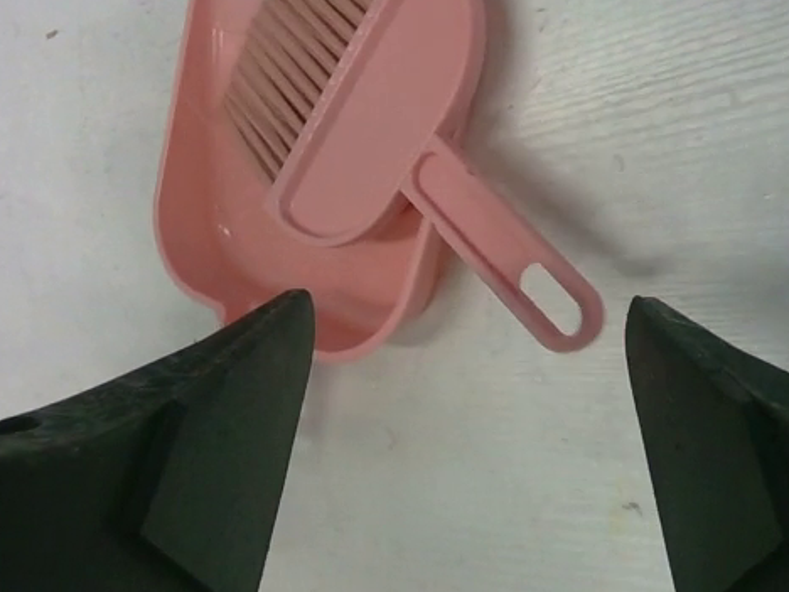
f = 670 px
In this picture, how far from the camera is the pink brush near (358, 68), in cm? -> 23.1
how far is the pink plastic dustpan near (230, 253) off the gripper centerline, left or right, in cm? Positive means right. -> -11.3
How far laterally do the gripper fingers have to travel to be aligned with the pink brush near (358, 68), in cm? Use signs: + is right. -> -4.1
How much more forward travel do the fingers need to be level with the pink plastic dustpan near (230, 253), in cm? -> 10.3
